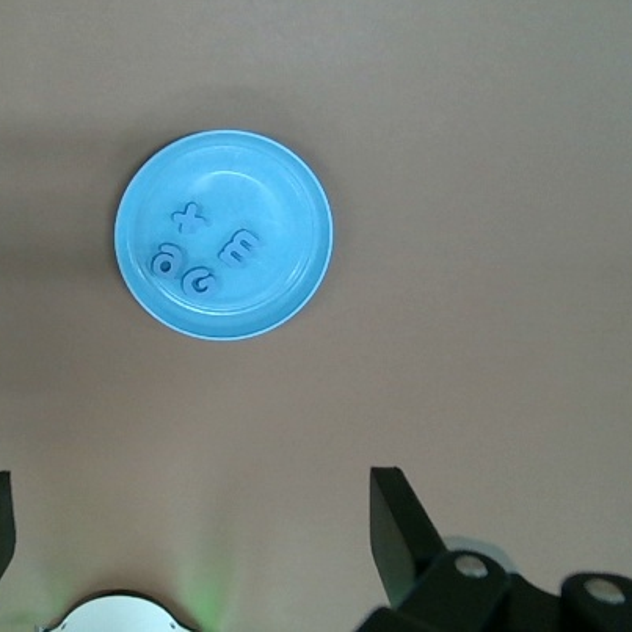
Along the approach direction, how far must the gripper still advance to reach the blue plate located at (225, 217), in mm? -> 404
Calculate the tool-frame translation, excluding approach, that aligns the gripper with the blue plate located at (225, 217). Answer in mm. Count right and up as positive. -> (9, 51)
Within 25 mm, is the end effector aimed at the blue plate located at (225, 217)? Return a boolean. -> False
